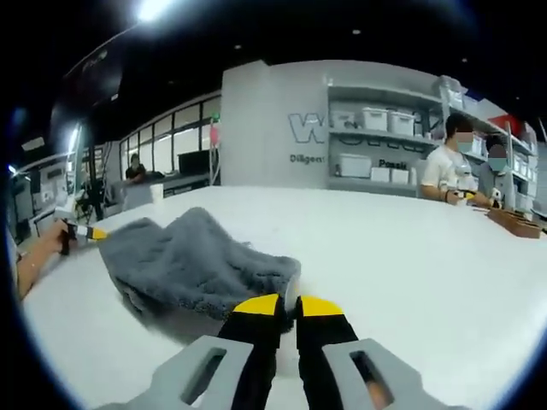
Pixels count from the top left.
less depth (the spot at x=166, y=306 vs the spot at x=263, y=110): spot at x=166, y=306
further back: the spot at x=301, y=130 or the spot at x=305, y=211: spot at x=301, y=130
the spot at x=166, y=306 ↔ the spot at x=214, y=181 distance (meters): 2.85
